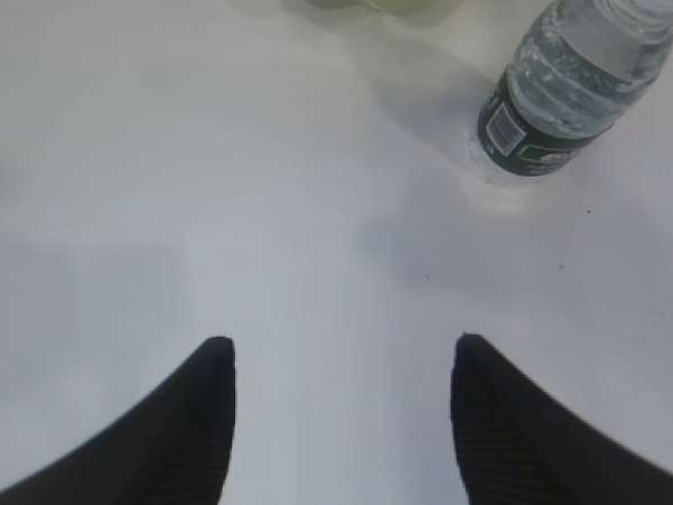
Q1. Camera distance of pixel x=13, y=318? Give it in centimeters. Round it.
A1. That's 32 cm.

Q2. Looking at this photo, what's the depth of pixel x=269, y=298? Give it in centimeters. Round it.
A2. 33 cm, roughly.

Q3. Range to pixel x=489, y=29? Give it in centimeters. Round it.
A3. Looks like 37 cm.

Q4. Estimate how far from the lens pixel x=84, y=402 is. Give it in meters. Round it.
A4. I'd estimate 0.31 m.

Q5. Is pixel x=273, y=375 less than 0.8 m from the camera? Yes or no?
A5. Yes

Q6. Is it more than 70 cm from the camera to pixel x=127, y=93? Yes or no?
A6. No

